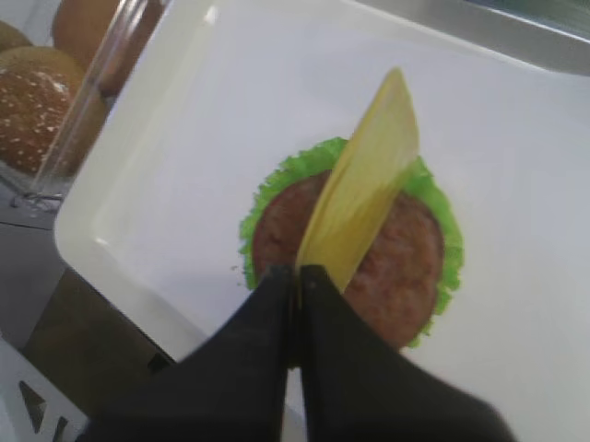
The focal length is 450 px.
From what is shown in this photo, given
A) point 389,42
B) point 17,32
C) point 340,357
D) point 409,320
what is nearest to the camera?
point 340,357

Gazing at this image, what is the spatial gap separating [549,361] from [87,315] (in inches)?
49.79

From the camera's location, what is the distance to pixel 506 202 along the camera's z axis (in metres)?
0.229

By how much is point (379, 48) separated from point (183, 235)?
6.68 inches

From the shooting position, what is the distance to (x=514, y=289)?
0.221 m

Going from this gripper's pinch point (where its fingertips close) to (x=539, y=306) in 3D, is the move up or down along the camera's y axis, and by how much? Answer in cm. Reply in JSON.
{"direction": "down", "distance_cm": 2.2}

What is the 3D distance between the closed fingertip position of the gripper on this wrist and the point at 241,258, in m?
0.160

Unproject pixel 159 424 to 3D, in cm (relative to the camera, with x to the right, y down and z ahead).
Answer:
(-1.5, 2.4, 5.0)

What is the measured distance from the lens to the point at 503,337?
219 millimetres

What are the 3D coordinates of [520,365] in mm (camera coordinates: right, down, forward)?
(105, 75, 215)

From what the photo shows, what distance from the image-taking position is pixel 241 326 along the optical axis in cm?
8.4

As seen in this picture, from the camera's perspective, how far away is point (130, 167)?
0.322 metres

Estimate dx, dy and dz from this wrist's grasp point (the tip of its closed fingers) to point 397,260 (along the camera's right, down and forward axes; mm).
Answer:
(46, -1, 84)

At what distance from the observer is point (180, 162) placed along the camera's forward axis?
307mm

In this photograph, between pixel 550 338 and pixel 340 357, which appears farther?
pixel 550 338

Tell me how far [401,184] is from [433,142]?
4.8 cm

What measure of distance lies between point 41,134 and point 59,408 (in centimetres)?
32.9

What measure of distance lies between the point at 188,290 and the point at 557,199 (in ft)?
0.706

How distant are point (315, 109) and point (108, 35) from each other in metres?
0.145

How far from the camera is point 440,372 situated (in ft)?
0.745

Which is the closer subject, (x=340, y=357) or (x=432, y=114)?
(x=340, y=357)

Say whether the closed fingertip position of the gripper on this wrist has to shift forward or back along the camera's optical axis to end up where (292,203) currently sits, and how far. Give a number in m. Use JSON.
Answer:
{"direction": "forward", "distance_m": 0.100}

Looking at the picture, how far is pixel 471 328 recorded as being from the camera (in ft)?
0.739

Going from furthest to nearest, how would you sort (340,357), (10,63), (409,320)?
(10,63), (409,320), (340,357)

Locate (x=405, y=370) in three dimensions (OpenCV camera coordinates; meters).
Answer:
(0.016, 0.025, 0.068)

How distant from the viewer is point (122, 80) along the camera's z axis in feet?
1.061

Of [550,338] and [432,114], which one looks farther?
[432,114]
